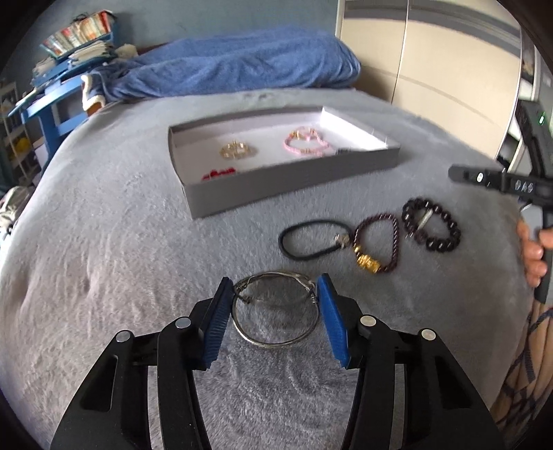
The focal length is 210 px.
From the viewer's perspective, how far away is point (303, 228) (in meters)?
0.176

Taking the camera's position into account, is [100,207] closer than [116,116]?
Yes

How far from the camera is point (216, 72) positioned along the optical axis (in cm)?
71.8

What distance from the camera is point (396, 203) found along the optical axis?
0.212 meters

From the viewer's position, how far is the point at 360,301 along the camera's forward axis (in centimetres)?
12.9

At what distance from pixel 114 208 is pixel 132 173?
74mm

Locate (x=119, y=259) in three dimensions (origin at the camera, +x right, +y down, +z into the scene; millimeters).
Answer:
(-130, 26, 140)

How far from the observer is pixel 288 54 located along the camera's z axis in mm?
792

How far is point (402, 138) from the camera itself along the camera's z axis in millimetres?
400

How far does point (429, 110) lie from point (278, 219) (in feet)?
4.949

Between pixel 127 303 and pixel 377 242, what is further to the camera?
pixel 377 242

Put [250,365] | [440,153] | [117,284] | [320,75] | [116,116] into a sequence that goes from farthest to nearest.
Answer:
[320,75]
[116,116]
[440,153]
[117,284]
[250,365]

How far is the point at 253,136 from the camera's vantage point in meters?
0.310

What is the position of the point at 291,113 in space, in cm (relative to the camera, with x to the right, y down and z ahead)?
(2.6, -20.8, 34.5)

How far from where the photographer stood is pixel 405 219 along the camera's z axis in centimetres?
18.3

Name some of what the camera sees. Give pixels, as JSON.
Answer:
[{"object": "silver bangle", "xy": [275, 312]}]

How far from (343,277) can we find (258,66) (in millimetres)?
1007

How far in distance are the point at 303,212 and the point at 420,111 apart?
4.982 feet
